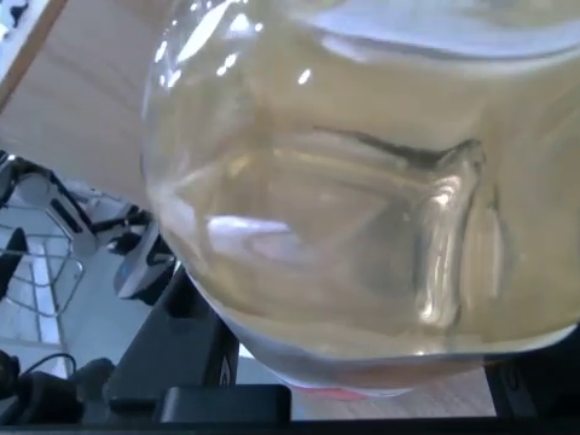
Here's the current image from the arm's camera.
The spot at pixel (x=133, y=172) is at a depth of 2.0 ft.
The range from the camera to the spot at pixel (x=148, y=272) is 5.8 ft.
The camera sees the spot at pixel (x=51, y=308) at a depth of 9.4 ft.
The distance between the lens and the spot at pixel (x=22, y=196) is 5.0 ft.
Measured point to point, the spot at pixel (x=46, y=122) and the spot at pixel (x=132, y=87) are 0.4 ft apart.
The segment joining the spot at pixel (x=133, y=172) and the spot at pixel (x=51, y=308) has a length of 9.0 ft.
